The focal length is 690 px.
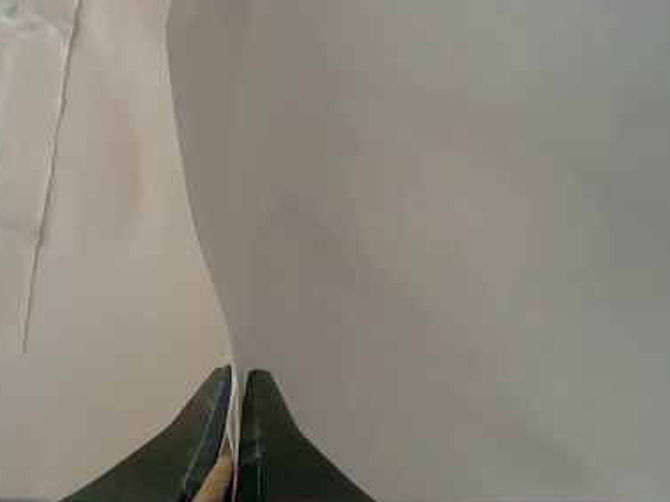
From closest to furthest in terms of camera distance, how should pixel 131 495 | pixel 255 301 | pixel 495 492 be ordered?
pixel 131 495 < pixel 255 301 < pixel 495 492

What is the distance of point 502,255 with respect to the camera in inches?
11.14

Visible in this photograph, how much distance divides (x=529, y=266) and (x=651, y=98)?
0.091 metres

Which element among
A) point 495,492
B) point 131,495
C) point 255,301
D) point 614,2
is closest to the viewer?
point 131,495

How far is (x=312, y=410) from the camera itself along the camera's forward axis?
24.7 cm

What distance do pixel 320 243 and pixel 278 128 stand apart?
44 millimetres

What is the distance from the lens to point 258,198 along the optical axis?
24.8cm

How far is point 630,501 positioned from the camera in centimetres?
28.7

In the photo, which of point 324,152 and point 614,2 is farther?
point 614,2

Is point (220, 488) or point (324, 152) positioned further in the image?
point (324, 152)

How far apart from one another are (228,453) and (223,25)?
0.180 m

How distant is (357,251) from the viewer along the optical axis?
0.860ft

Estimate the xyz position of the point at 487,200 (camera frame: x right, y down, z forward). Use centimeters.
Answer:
(6.0, -1.9, 28.3)

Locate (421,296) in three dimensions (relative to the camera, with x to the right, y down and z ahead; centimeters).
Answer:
(3.3, 1.8, 27.0)

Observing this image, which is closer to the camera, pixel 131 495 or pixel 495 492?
pixel 131 495

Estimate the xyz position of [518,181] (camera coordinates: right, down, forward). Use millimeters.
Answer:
(73, -27, 288)

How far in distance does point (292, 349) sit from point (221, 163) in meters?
0.070

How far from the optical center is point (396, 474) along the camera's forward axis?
0.847 feet

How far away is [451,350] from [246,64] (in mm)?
131

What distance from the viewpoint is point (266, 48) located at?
25.1cm

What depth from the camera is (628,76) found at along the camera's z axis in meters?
0.304

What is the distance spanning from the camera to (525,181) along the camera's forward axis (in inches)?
11.39

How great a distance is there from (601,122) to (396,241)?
4.08 inches
